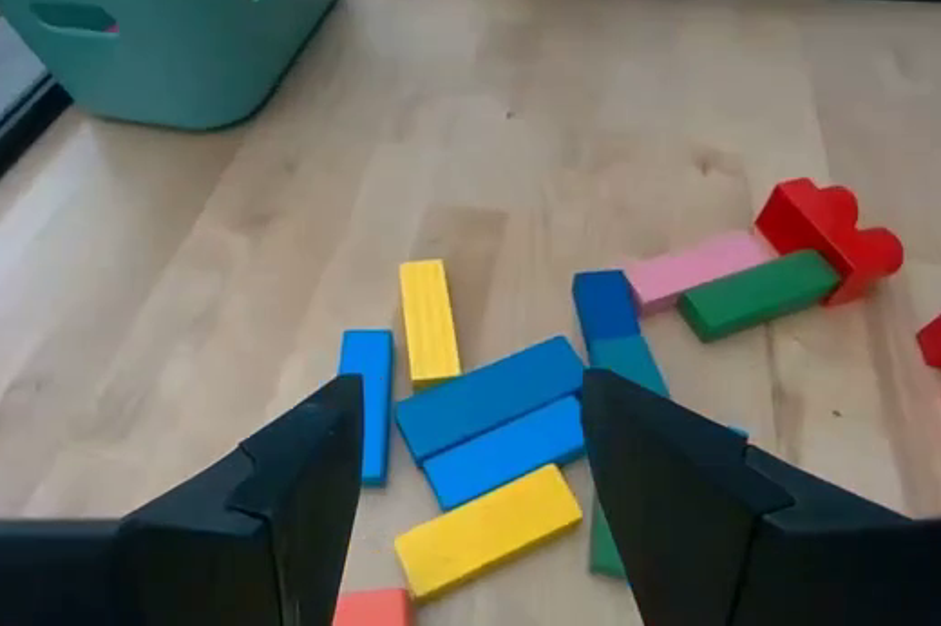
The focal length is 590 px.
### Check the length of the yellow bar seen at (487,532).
7.3 cm

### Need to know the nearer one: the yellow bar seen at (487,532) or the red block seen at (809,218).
the yellow bar

